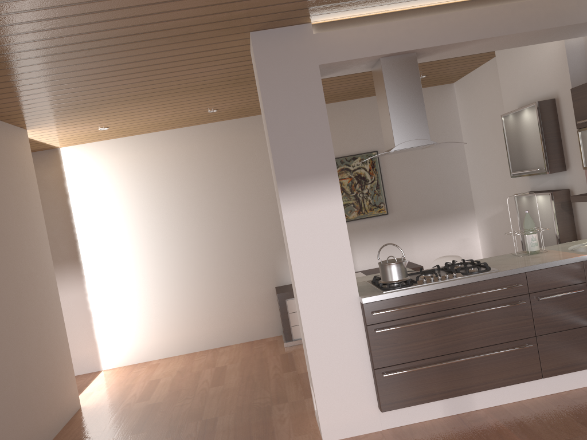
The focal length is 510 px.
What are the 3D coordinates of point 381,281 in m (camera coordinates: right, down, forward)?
(0.59, 0.41, 3.43)

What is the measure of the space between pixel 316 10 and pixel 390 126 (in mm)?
895

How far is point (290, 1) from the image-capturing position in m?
2.85

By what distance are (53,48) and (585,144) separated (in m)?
3.58

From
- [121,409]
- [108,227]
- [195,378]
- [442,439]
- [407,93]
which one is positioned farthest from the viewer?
[108,227]

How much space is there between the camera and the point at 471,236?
6.41 metres

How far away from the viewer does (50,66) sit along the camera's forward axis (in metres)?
3.21

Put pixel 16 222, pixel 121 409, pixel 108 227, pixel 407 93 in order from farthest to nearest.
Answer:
pixel 108 227
pixel 121 409
pixel 16 222
pixel 407 93

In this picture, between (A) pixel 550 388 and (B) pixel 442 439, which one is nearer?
(B) pixel 442 439

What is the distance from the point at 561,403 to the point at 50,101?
14.0 feet

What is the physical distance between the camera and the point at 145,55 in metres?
3.33

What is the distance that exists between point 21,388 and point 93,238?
245 centimetres

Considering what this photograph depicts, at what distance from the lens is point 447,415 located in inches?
133

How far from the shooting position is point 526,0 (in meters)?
3.40

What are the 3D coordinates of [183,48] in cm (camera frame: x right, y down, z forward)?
(-72, -112, 333)

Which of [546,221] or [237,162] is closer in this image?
[546,221]

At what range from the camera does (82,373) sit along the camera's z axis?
19.9 ft

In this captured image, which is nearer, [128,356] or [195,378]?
[195,378]

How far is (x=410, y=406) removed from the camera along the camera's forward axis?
3.29m

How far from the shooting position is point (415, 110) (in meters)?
3.40

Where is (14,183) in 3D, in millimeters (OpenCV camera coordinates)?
(-2389, -312, 4355)

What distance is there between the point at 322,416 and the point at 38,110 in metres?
3.30

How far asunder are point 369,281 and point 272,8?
1.98m
